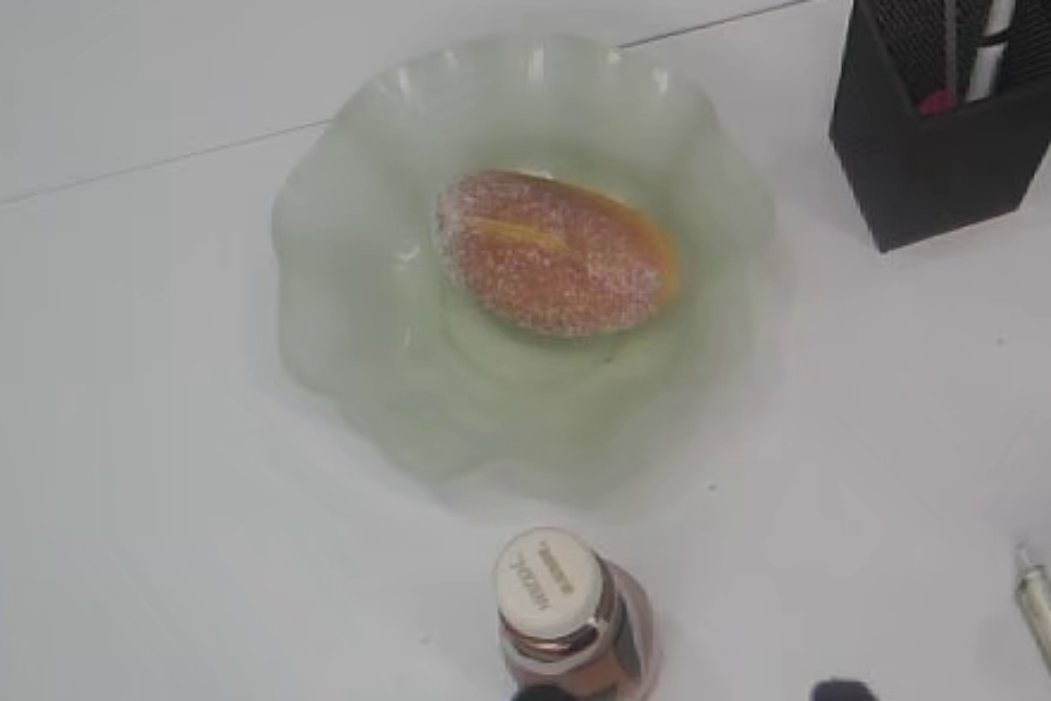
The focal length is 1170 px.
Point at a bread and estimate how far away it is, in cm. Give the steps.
Pixel: (558, 258)
Edge pixels: (437, 229), (675, 288)
Size in the image = √((675 - 437)² + (288 - 229)²) = 245 px
Physical size ≈ 10.9 cm
Depth = focal length × physical size / size in the image = 1170 × 10.9 / 245 = 52.1 cm
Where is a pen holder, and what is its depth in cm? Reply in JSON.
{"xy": [930, 175], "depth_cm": 50.1}
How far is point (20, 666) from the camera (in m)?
0.511
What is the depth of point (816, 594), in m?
0.509
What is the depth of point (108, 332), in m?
0.560
